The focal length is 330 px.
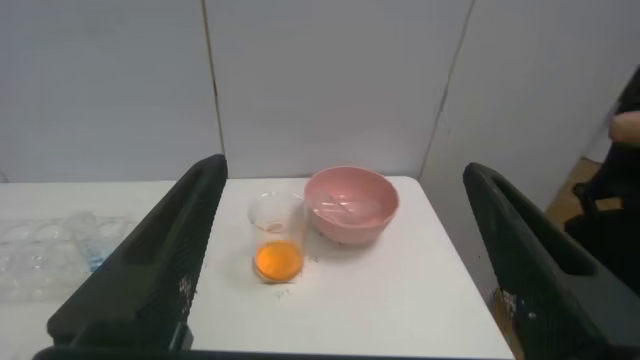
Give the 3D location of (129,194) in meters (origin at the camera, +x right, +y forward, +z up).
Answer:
(-0.346, 0.594, -0.020)

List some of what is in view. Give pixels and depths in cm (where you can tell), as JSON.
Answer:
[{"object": "pink bowl", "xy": [353, 205], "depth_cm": 57.1}, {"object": "beaker", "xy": [277, 238]}]

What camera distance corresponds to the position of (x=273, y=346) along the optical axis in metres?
0.388

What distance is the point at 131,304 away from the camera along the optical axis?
0.207 ft

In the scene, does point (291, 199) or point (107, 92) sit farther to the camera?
point (107, 92)

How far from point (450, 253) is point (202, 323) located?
1.242 ft

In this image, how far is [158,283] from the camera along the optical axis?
0.069m

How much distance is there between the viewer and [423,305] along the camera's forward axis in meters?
0.441

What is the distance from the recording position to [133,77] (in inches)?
19.84

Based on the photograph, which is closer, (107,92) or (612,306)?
(612,306)

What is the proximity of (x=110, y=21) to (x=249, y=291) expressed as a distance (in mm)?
426

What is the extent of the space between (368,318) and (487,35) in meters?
0.479

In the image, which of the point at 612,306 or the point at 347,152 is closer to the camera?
the point at 612,306

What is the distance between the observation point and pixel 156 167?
0.610 metres

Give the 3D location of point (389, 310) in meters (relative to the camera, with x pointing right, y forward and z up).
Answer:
(0.096, 0.433, -0.170)

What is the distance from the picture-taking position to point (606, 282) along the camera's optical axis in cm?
7.0

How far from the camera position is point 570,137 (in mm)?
685
